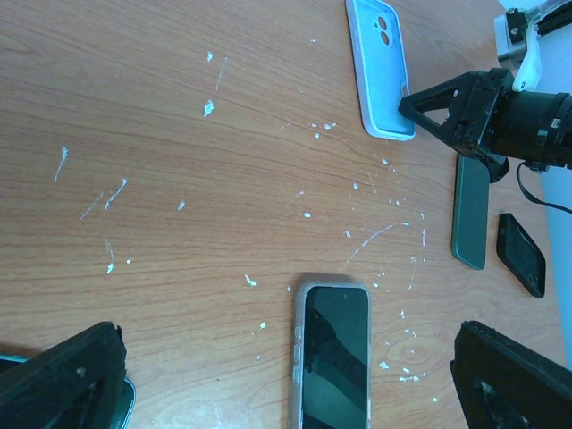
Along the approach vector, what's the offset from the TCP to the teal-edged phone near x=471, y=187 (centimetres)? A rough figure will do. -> 35 cm.
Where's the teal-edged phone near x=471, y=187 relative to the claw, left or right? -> Right.
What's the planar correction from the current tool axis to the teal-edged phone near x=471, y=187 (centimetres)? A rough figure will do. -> Right 24 cm, then down 8 cm.
